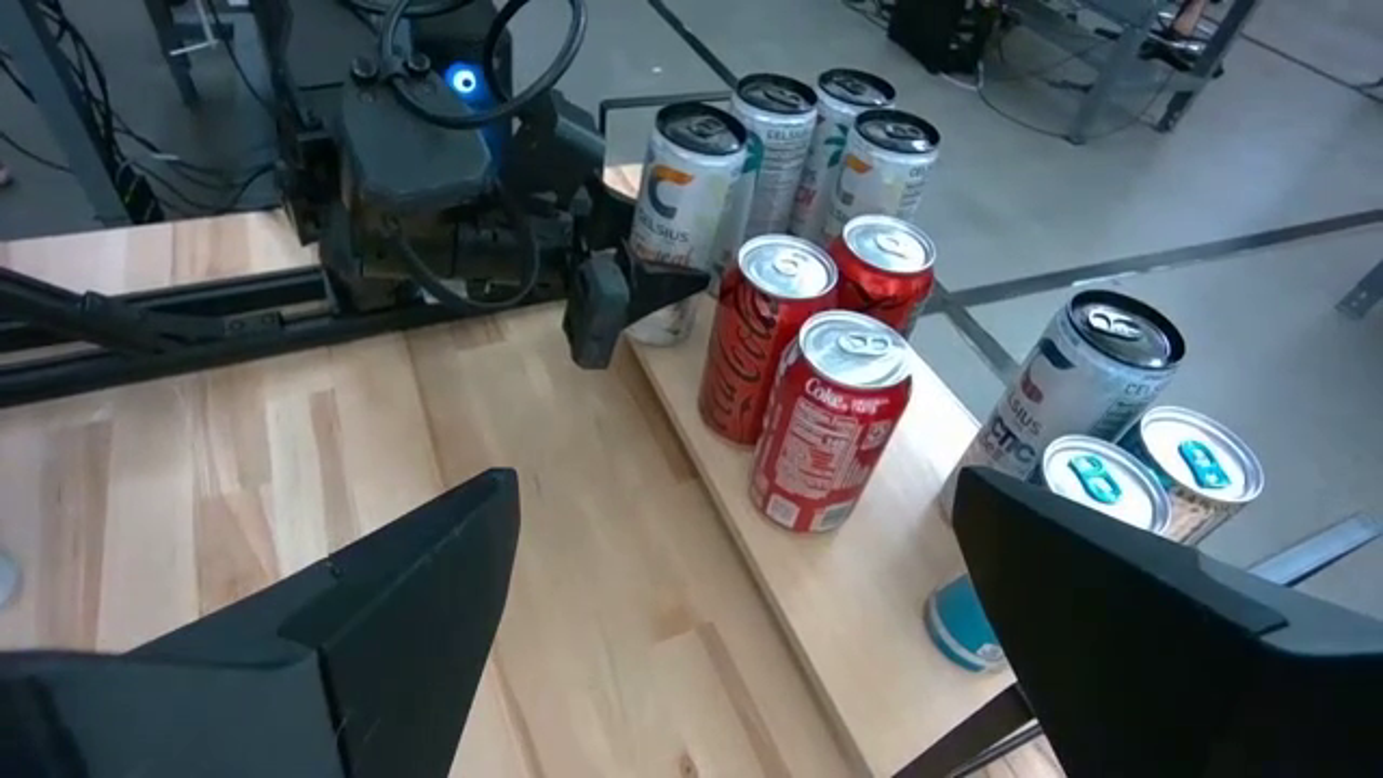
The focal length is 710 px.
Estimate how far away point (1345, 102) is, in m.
3.498
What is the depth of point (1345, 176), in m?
2.944
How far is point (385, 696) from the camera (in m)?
0.068
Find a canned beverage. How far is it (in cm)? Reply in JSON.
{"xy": [1198, 457], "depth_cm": 30.2}
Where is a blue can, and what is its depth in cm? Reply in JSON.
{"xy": [958, 625], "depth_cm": 35.0}
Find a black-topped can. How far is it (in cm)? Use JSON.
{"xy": [895, 139], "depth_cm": 43.1}
